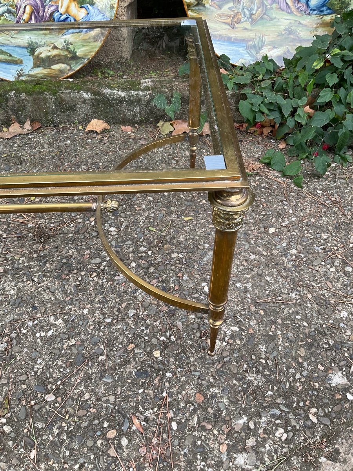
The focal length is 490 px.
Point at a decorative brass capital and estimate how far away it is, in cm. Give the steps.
Location: (230, 208)
Opposite edges: (215, 226), (246, 188)
Size in the image = √((246 - 215)² + (226 - 188)²) = 49 px
Real size ≈ 10.7 cm
Distance from the camera = focal length · real size / size in the image = 490 · 10.7 / 49 = 107.0 cm
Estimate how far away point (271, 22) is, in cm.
233.8
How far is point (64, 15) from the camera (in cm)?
214.7
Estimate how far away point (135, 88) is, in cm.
173.0
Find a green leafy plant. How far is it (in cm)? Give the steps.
Location: (169, 105)
Opposite edges: (153, 99), (181, 107)
Size in the image = √((181 - 153)² + (107 - 99)²) = 29 px
Real size ≈ 10.3 cm
Distance from the camera = focal length · real size / size in the image = 490 · 10.3 / 29 = 174.0 cm
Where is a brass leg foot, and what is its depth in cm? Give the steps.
Location: (223, 251)
Opposite edges: (209, 354), (232, 191)
Size in the image = √((232 - 209)² + (354 - 191)²) = 165 px
Real size ≈ 38.0 cm
Distance from the camera = focal length · real size / size in the image = 490 · 38.0 / 165 = 112.8 cm
